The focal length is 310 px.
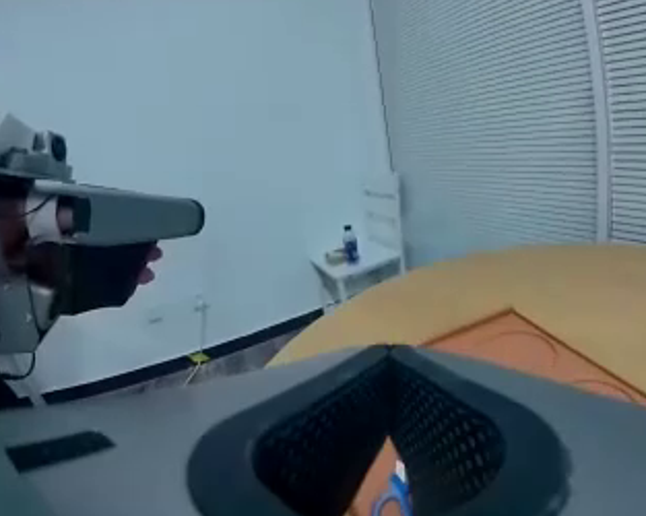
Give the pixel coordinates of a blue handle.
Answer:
(386, 504)

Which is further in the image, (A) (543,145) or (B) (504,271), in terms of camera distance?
(A) (543,145)

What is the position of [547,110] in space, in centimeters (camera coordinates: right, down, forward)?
(68.7, -44.6, 72.6)

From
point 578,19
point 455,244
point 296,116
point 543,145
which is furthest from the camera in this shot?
point 296,116

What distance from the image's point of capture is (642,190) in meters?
0.539

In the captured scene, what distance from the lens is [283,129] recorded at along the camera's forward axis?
1.657 meters

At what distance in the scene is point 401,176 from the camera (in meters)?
1.574

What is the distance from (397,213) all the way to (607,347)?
4.520ft

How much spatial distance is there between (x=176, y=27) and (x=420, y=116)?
133.5 centimetres

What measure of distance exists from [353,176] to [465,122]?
2.943 ft

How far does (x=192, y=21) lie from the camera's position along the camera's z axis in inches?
52.43

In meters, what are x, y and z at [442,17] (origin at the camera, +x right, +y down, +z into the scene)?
(0.445, -0.965, 0.954)

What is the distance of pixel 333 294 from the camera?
207.6 cm

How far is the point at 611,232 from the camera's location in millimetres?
662

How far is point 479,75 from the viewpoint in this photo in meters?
0.911

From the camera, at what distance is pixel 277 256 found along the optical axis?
1.869m

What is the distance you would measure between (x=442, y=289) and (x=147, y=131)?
156.4 centimetres

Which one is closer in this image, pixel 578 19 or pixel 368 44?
pixel 578 19
